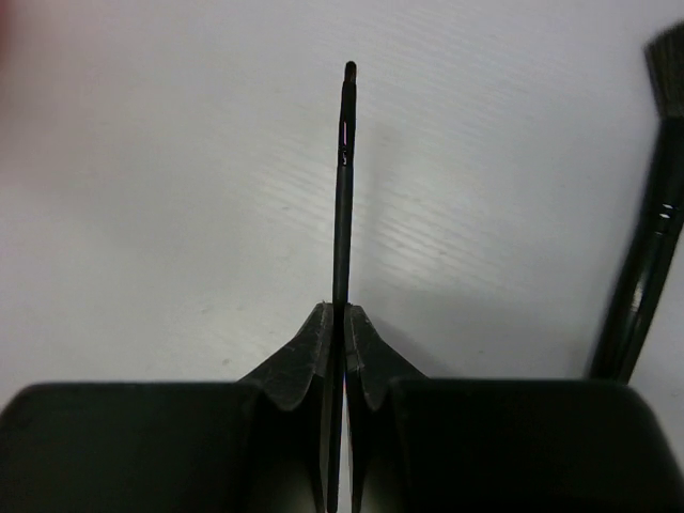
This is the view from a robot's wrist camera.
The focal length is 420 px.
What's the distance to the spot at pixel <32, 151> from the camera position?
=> 222 millimeters
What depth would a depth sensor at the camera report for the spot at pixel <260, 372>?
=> 85 millimeters
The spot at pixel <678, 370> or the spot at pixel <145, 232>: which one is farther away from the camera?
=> the spot at pixel <145, 232>
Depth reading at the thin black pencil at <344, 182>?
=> 185 millimeters
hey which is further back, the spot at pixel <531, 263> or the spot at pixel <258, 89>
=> the spot at pixel <258, 89>
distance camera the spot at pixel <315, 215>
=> 187 millimeters
